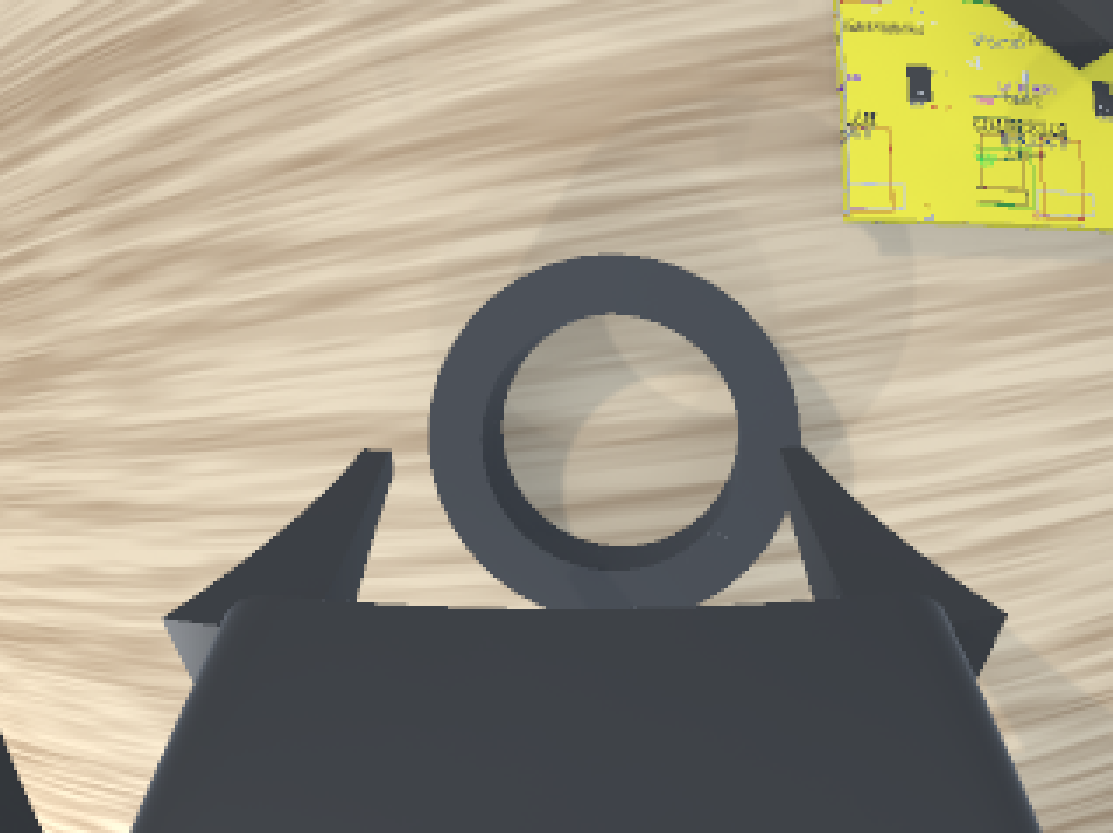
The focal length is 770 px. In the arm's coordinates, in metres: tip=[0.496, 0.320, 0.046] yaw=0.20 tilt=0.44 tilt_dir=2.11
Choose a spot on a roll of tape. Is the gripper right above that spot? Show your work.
Roll of tape: at (533, 537)
Where the gripper would land: (615, 420)
Error right in the picture ~ -0.023 m
Error up in the picture ~ -0.033 m
Picture right, in the arm's axes = (cos(yaw), sin(yaw)) = (cos(0.20), sin(0.20)) = (0.980, 0.199)
Picture up, in the arm's axes = (-sin(yaw), cos(yaw)) = (-0.199, 0.980)
Move = error right * picture right + error up * picture up = -0.023 * (0.980, 0.199) + (-0.033) * (-0.199, 0.980) = (-0.016, -0.037) m
New position = tip + move = (0.496, 0.320) + (-0.016, -0.037) = (0.480, 0.283) m
Length of the move = sqrt((-0.016)**2 + (-0.037)**2) = 0.040 m
Lined up (within 0.02 m)? 0.040 >= 0.02, so no
